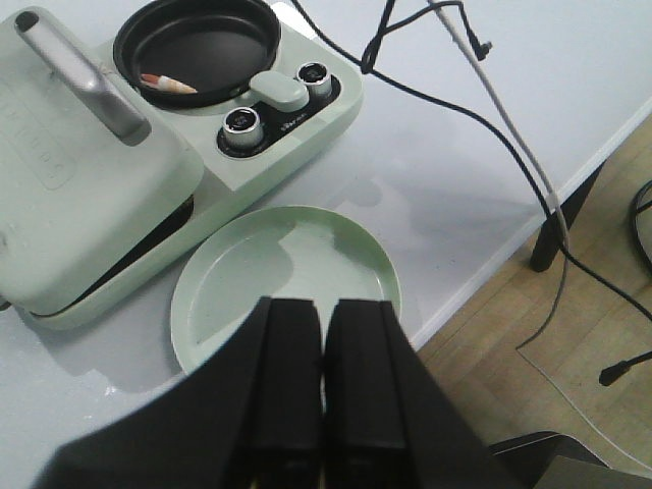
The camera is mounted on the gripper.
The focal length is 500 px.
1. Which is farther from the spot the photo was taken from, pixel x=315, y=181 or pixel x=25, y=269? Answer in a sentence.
In terms of distance to the camera, between pixel x=315, y=181 and pixel x=25, y=269 the larger belongs to pixel x=315, y=181.
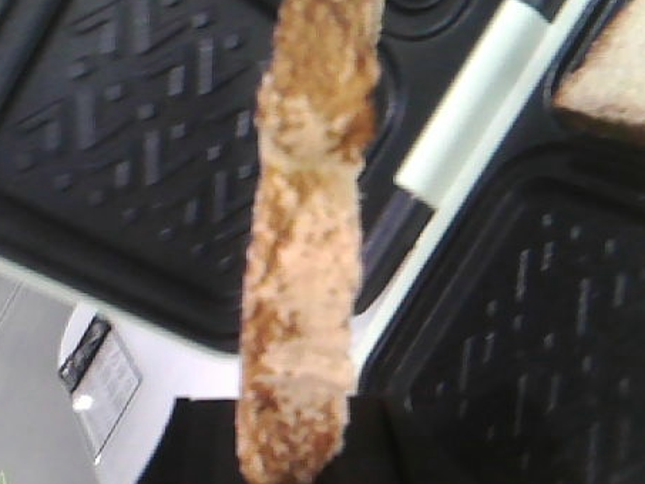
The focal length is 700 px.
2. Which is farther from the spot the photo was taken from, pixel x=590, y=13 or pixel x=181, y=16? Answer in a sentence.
In terms of distance to the camera, between pixel x=590, y=13 and pixel x=181, y=16 the larger belongs to pixel x=590, y=13.
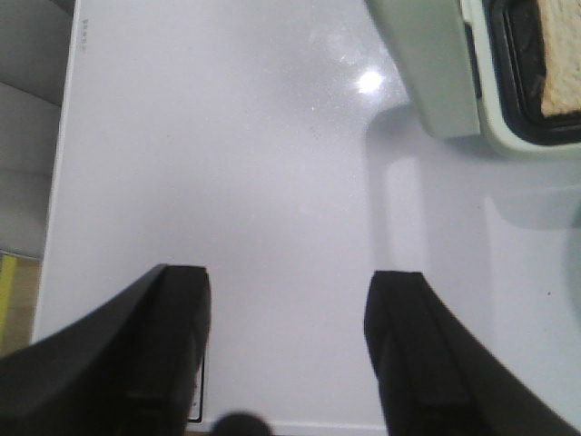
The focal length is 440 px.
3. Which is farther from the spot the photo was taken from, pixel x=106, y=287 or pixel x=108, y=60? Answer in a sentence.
In terms of distance to the camera, between pixel x=106, y=287 and pixel x=108, y=60 the larger belongs to pixel x=108, y=60.
